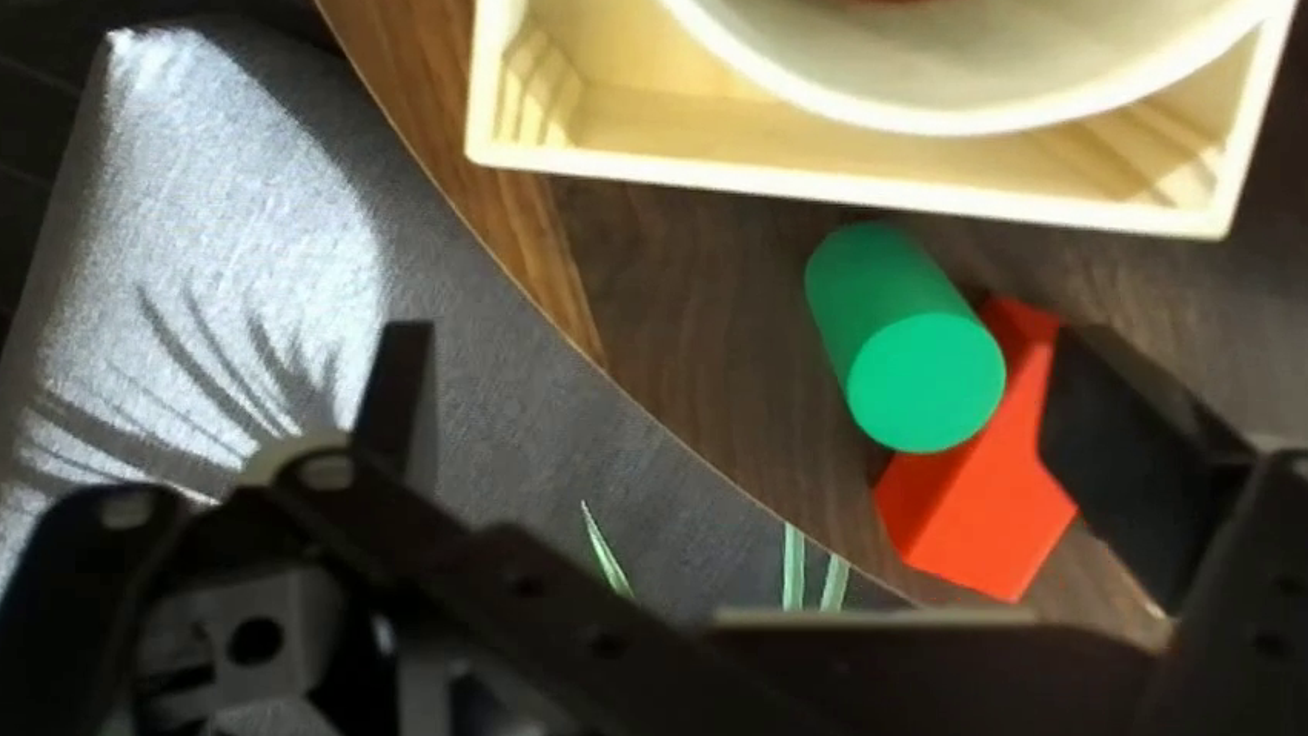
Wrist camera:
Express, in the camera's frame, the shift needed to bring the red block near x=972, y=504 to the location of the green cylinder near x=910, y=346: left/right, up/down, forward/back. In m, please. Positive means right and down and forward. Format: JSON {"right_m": -0.03, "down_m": -0.04, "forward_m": -0.04}
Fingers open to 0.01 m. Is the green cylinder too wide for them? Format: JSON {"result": true}
